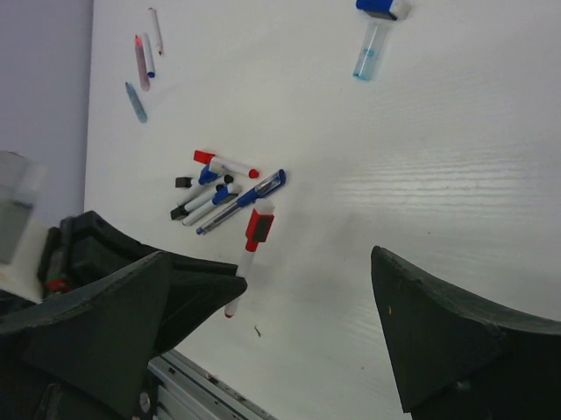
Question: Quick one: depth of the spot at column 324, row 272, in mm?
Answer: Around 275 mm.

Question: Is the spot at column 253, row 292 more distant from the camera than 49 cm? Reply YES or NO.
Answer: NO.

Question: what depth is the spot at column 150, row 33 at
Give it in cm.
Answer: Around 52.0 cm.

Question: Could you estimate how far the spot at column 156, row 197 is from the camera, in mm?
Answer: Around 487 mm.

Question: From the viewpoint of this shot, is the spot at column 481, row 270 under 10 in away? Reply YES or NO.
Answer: YES.

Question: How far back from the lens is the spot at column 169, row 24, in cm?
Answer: Around 47.6 cm.

